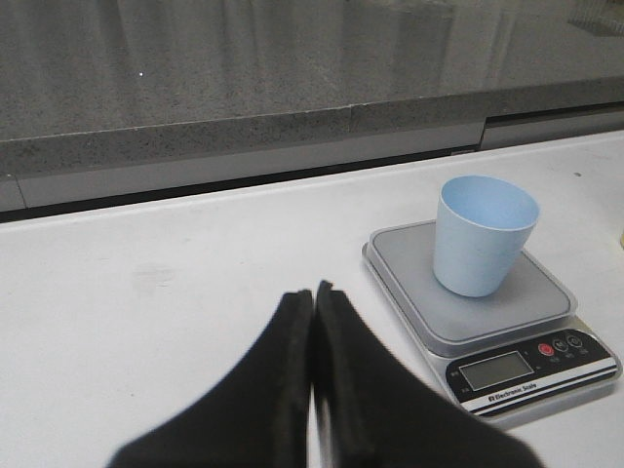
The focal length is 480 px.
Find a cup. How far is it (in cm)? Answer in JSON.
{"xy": [484, 234], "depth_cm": 35.4}
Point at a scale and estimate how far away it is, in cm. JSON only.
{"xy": [507, 322], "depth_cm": 39.0}
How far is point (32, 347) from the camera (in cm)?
39.3
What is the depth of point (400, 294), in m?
0.417
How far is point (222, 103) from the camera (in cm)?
56.7
